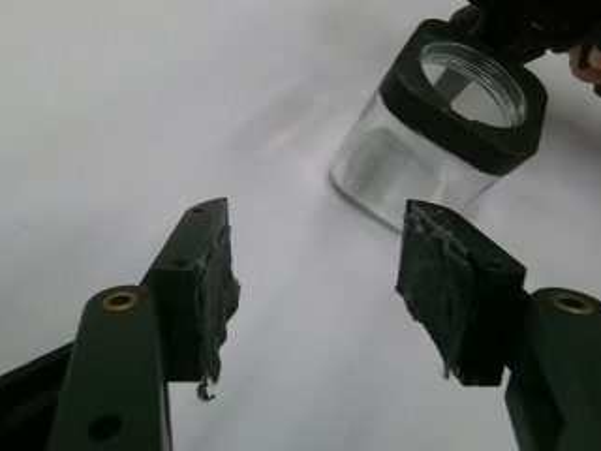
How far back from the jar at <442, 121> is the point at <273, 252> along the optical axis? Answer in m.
0.03 metres
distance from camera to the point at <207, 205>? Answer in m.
0.10 metres
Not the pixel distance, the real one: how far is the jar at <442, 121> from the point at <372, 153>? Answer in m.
0.04 metres
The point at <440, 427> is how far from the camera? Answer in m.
0.19 metres
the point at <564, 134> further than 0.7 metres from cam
no
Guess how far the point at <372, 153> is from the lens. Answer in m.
0.21 metres
